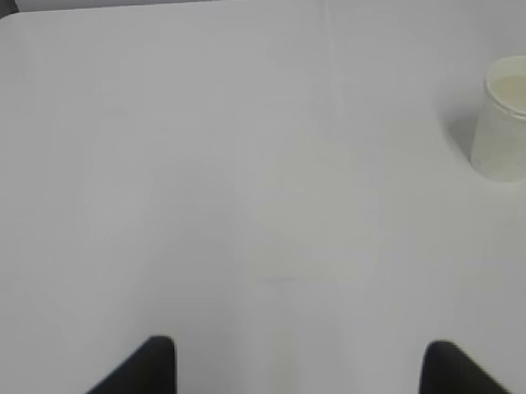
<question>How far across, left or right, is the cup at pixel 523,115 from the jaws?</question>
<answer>Right 17cm</answer>
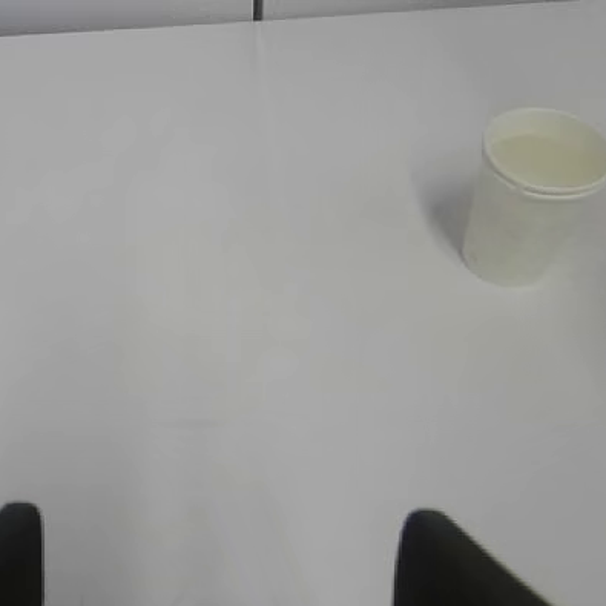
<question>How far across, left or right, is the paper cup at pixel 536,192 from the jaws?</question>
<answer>Right 17cm</answer>
